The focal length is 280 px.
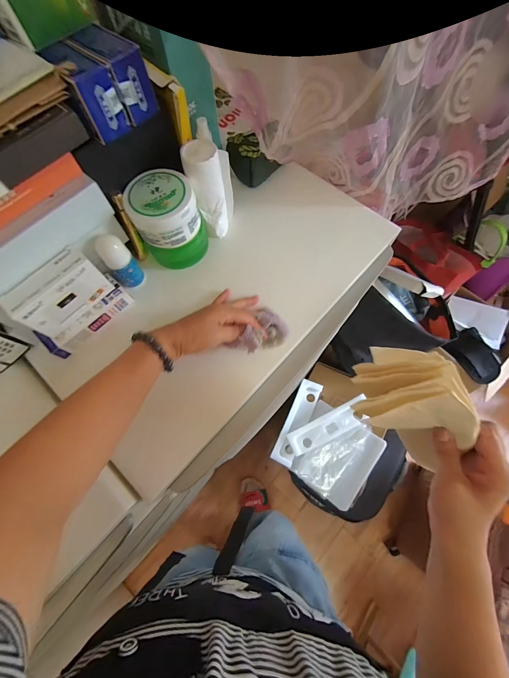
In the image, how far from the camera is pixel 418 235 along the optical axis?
41.73 inches

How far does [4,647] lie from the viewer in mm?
174

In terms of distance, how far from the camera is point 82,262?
0.35 m

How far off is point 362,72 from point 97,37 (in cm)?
29.0

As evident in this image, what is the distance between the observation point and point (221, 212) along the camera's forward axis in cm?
45.0

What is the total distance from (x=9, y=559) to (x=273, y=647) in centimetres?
22.2

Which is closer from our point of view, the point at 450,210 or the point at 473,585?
the point at 473,585

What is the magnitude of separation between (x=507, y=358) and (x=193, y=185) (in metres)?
1.29

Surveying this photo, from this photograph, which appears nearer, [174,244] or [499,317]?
[174,244]

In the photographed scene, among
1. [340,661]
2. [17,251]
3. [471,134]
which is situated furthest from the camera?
[471,134]

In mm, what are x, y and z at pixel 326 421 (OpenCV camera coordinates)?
(266, 303, 1026)

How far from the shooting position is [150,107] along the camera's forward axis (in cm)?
33.2

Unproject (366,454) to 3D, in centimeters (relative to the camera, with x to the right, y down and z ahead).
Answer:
(38.9, 40.0, 96.9)

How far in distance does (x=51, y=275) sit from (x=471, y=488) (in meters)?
0.51

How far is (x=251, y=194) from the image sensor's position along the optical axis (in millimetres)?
508

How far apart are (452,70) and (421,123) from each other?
65 millimetres

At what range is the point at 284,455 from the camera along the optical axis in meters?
1.02

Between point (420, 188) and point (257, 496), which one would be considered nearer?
point (420, 188)

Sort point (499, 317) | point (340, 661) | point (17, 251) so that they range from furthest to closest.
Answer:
point (499, 317)
point (17, 251)
point (340, 661)

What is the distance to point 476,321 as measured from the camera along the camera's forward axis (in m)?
1.10

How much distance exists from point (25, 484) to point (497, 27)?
2.659 feet

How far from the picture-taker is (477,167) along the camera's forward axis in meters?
0.58

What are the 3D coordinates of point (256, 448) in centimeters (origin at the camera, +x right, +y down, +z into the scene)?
(0.7, 50.9, 129.8)
